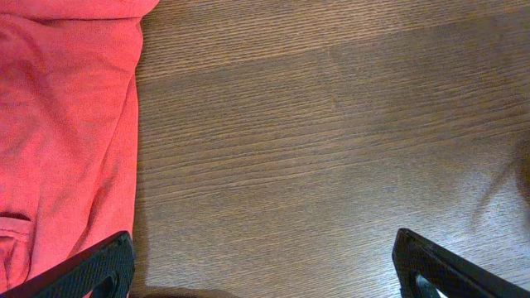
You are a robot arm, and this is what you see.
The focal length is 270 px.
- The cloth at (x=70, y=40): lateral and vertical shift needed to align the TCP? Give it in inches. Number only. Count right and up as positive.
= (-5.8, 2.3)
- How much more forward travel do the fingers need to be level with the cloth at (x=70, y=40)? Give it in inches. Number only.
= 5.7
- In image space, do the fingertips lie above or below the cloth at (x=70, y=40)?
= below
